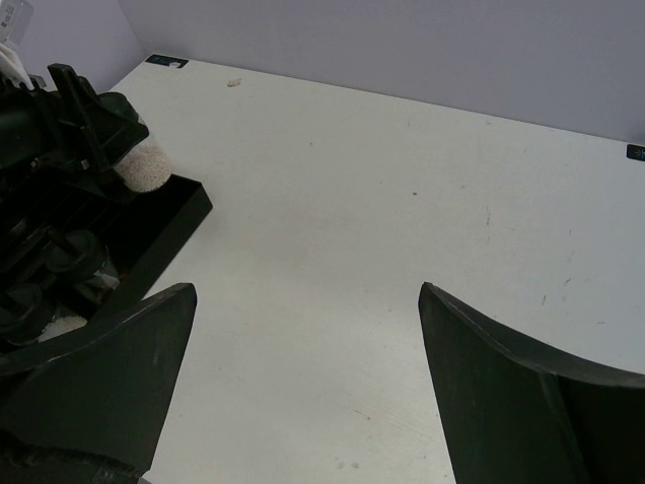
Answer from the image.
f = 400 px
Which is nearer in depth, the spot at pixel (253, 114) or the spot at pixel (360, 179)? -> The spot at pixel (360, 179).
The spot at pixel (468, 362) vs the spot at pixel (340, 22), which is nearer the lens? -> The spot at pixel (468, 362).
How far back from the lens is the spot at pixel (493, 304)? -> 48.6 centimetres.
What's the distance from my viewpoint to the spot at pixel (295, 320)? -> 50.4 centimetres.
